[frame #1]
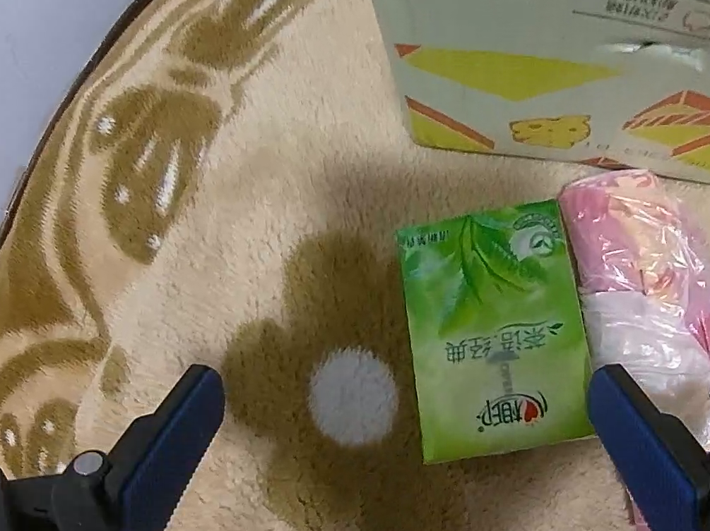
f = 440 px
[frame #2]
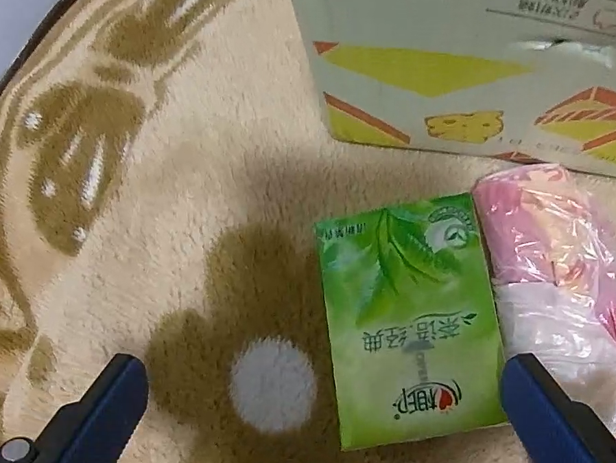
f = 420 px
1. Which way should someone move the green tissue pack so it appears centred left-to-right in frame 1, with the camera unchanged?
Left.
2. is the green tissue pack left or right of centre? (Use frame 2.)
Right.
